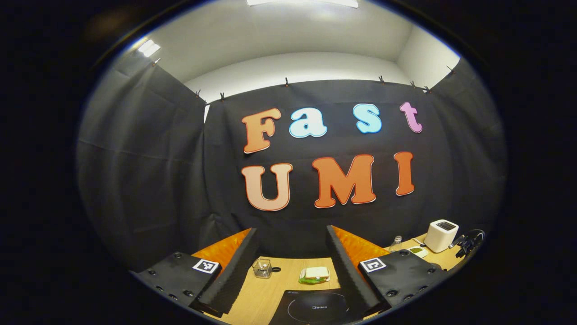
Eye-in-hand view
Looking through the camera, pixel (360, 210) is about 67 cm away.
The z-distance from the camera to pixel (222, 183) is 85 cm.
In this image, pixel (239, 188) is behind pixel (367, 250) by roughly 76 cm.
The actual distance between pixel (367, 250) and pixel (360, 210) is close to 70 cm.
